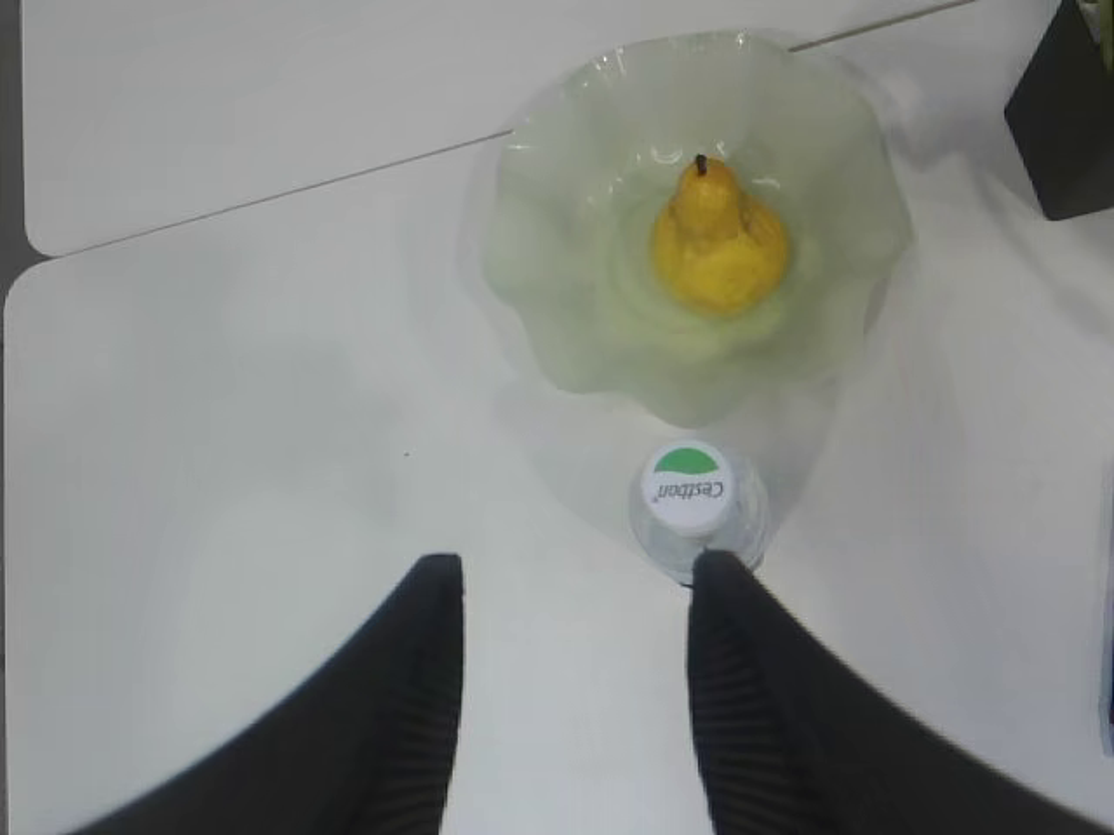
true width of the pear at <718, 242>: 7.4 cm
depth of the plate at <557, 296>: 47.7 cm
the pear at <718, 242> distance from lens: 42.5 cm
